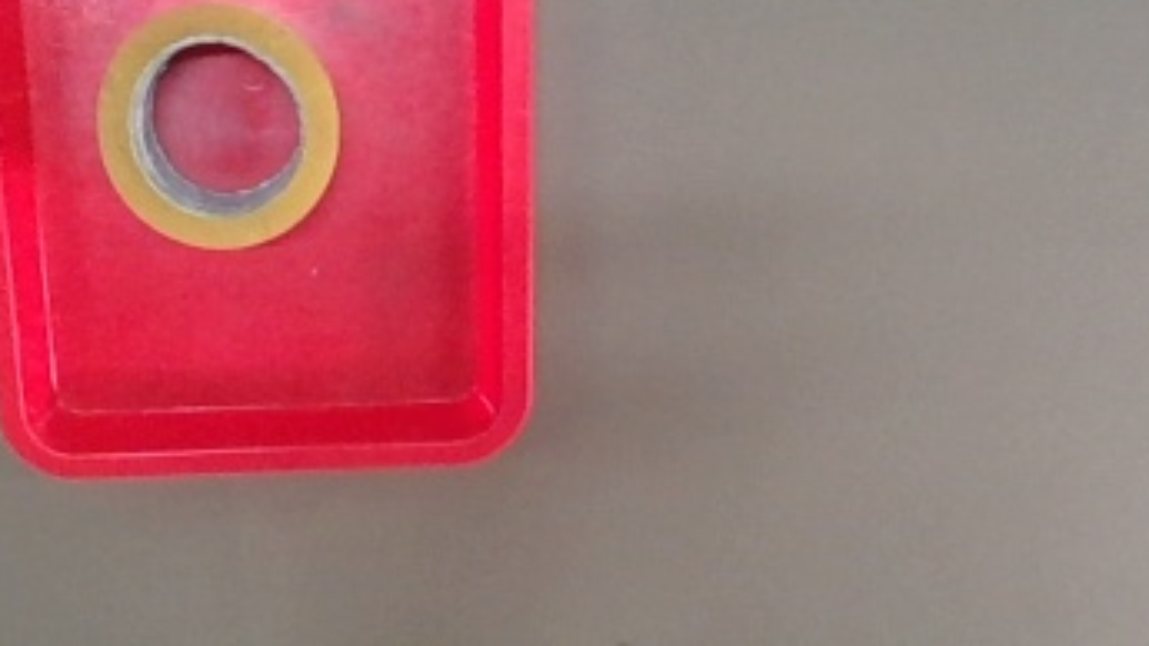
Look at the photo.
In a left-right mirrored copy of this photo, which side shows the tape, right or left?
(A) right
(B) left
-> (A) right
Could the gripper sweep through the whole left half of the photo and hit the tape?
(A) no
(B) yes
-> (B) yes
